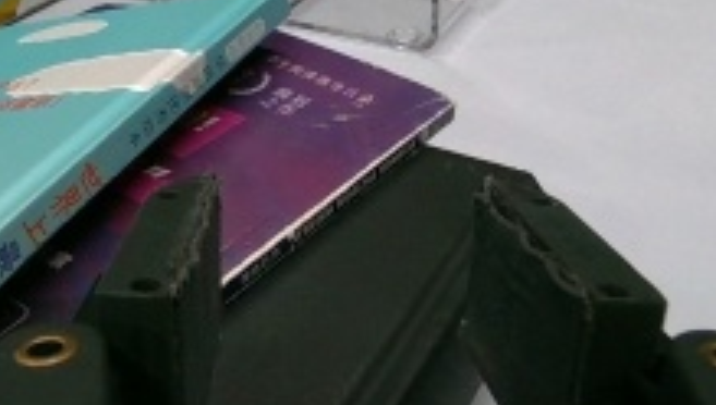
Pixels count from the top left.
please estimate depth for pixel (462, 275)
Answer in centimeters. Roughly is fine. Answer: It's 16 cm away.
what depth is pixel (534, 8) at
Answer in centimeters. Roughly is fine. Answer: The depth is 33 cm.
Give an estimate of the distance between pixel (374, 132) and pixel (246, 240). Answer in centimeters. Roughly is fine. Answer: Roughly 5 cm.
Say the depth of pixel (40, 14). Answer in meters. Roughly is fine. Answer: 0.37 m.
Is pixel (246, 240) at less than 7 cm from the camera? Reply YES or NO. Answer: NO
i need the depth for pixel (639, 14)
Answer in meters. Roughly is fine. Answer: It's 0.32 m away.
